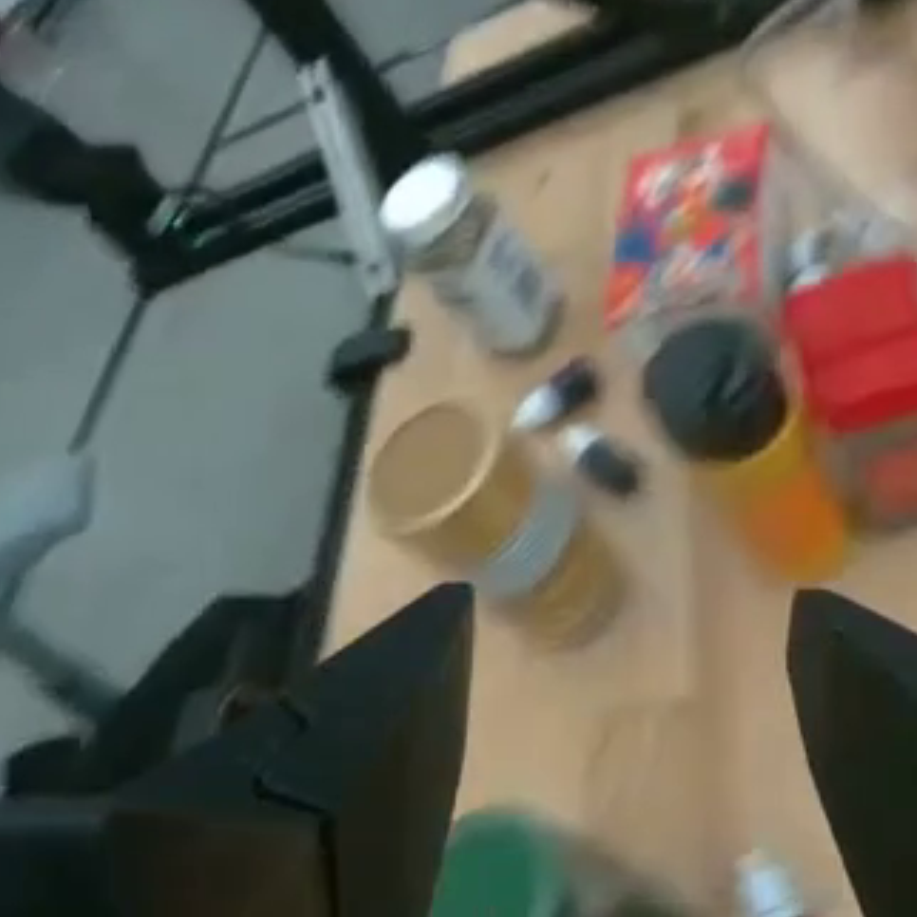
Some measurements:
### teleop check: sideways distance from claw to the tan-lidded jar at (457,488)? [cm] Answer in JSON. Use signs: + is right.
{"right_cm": -5.0}

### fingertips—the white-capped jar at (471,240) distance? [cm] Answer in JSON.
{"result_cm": 37.2}

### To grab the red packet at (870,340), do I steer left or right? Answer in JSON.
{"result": "right"}

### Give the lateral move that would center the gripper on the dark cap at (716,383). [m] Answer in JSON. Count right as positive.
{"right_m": 0.037}

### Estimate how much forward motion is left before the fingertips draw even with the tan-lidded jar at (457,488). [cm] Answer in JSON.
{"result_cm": 22.0}

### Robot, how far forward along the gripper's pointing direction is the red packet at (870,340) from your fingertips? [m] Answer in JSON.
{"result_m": 0.205}

